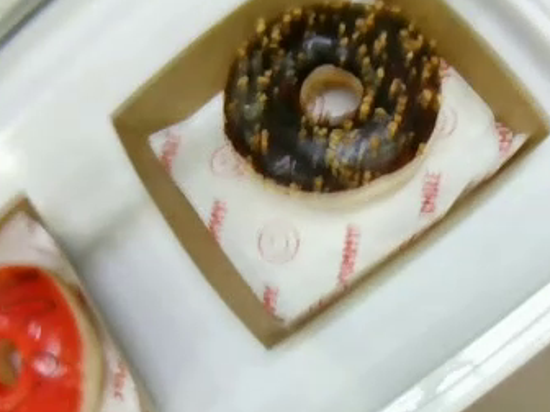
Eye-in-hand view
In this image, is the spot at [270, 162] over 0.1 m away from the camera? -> Yes
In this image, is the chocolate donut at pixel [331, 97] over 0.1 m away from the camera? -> Yes
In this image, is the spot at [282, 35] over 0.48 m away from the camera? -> No
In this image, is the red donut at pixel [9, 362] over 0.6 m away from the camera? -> No
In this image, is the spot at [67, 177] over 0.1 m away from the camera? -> Yes
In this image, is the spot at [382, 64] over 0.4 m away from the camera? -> No
